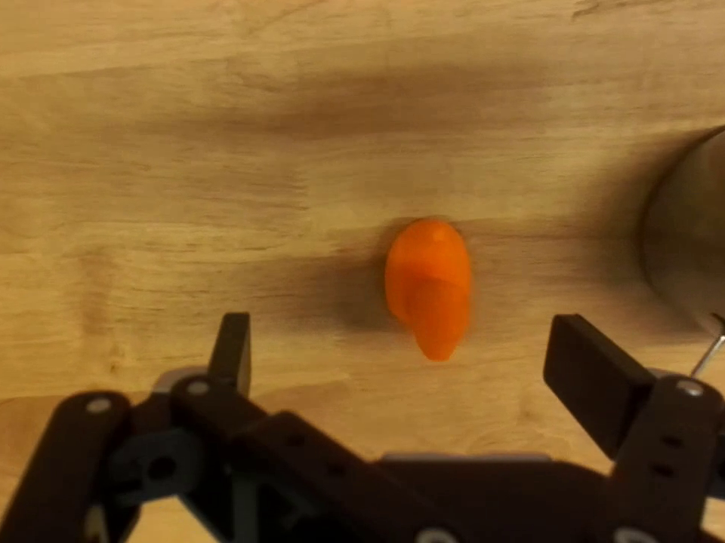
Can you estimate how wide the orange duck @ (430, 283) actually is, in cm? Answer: approx. 4 cm
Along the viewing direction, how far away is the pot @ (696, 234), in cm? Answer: approx. 20 cm
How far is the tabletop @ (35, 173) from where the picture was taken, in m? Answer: approx. 0.25 m
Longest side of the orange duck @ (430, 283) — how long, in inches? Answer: approx. 2 in
